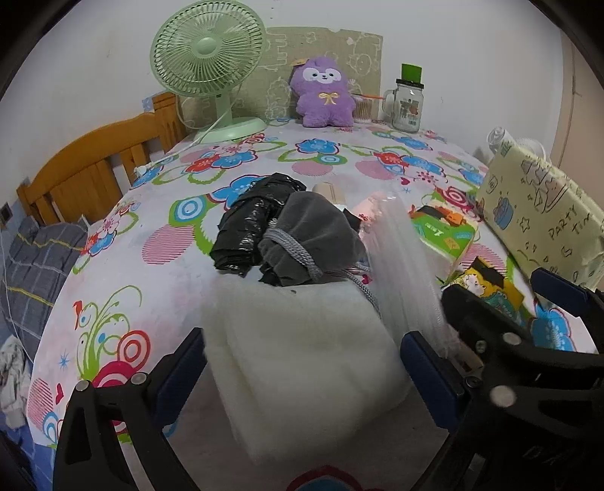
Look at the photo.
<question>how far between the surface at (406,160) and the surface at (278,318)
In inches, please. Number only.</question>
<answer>13.5</answer>
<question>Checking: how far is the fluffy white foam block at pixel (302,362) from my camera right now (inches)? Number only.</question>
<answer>3.4</answer>
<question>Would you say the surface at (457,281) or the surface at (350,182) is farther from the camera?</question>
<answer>surface at (350,182)</answer>
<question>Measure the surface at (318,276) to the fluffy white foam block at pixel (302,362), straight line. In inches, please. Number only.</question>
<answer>2.1</answer>
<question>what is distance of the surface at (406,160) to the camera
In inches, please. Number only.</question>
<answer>12.7</answer>
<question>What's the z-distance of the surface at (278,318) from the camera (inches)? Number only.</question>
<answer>3.8</answer>
